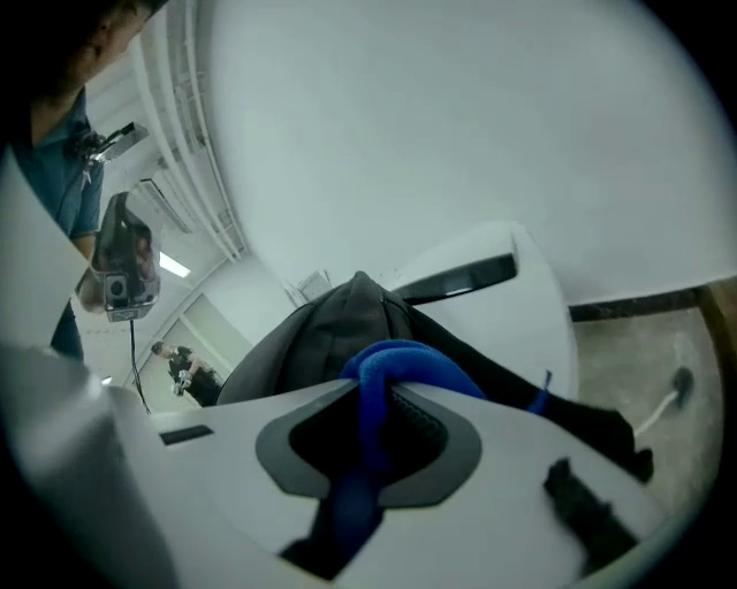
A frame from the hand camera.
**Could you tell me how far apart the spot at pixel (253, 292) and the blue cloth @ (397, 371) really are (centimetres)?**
approx. 489.2 centimetres

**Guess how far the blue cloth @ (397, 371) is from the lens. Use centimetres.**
approx. 10.0 centimetres

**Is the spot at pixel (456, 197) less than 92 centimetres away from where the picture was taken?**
yes

